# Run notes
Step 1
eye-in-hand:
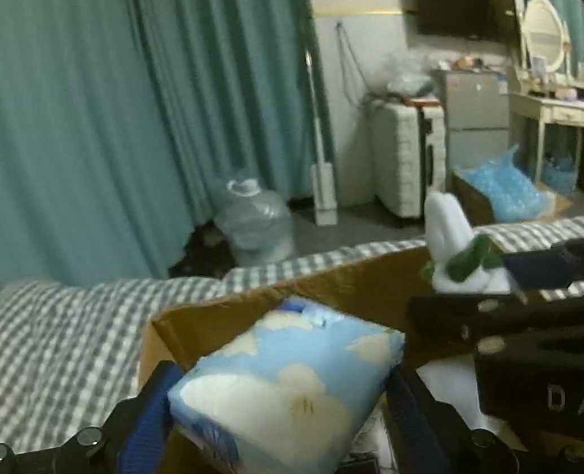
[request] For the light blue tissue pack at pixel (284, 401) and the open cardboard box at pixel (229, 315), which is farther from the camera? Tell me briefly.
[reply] The open cardboard box sits farther back.
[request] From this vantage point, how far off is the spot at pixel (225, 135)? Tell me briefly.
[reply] Maybe 1.92 m.
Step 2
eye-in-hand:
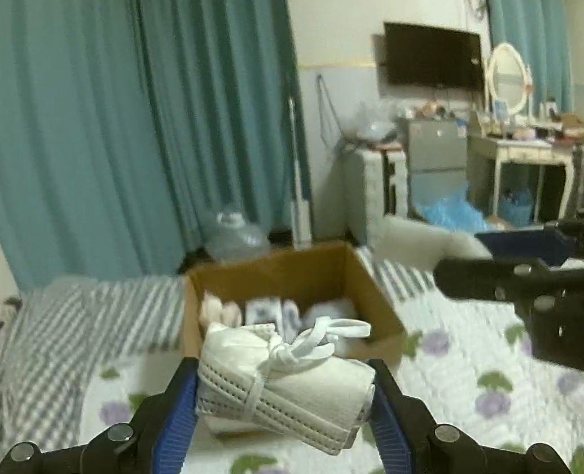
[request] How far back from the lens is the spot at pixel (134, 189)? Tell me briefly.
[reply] Somewhere near 1.61 m.
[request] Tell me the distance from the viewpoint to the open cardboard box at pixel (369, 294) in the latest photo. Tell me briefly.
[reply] It's roughly 0.40 m from the lens.
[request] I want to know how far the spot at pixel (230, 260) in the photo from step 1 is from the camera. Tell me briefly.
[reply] The spot at pixel (230, 260) in the photo from step 1 sits about 1.63 m away.
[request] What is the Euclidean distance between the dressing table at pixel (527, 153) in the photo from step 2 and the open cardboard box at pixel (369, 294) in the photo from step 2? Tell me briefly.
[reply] approx 2.03 m
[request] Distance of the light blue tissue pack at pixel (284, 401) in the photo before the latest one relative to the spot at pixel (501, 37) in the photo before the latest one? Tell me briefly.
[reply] The distance is about 2.32 m.
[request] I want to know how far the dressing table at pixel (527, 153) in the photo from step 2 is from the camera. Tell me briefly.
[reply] The dressing table at pixel (527, 153) in the photo from step 2 sits about 1.77 m away.
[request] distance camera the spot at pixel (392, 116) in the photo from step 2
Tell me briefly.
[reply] Roughly 1.89 m from the viewpoint.
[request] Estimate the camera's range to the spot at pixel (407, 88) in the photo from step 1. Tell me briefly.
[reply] I'd estimate 1.47 m.
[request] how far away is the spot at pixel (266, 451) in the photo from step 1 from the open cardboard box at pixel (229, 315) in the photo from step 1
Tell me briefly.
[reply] Best guess: 0.11 m.
